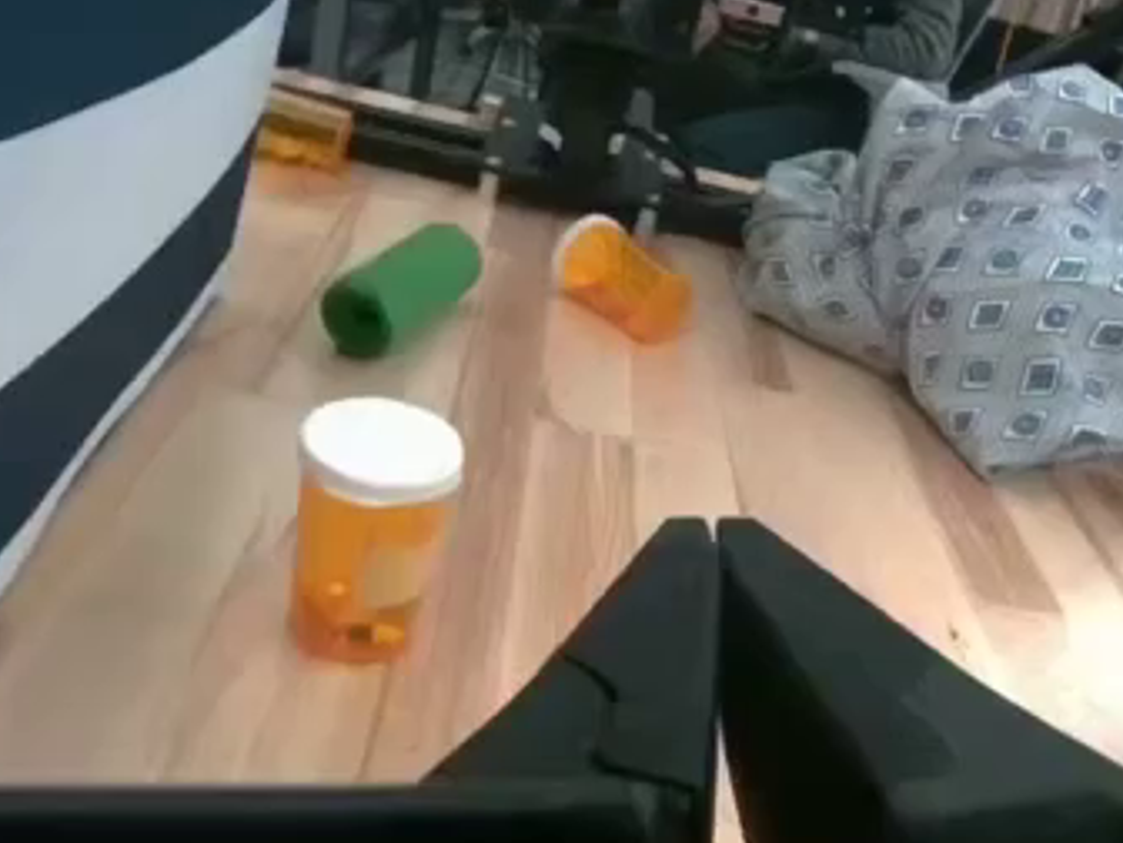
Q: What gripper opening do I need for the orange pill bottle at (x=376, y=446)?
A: 42 millimetres.
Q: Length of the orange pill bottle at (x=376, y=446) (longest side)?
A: 80 millimetres.
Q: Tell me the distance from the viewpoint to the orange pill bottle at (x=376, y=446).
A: 309 millimetres.
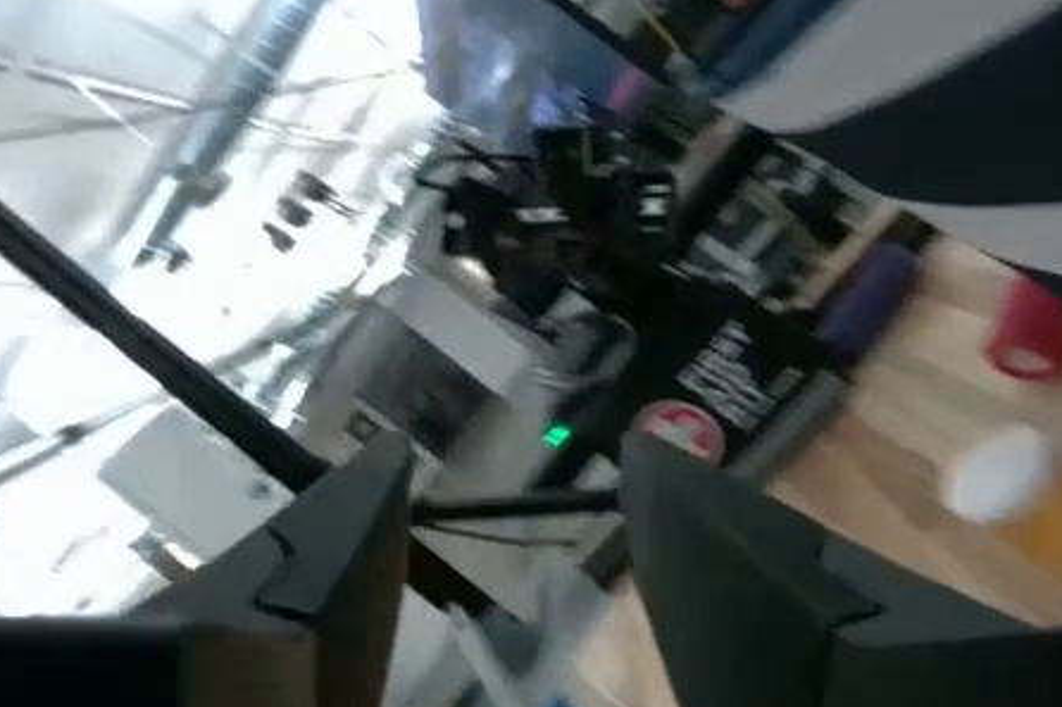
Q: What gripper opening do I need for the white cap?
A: 42 millimetres.
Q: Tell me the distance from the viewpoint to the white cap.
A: 303 millimetres.
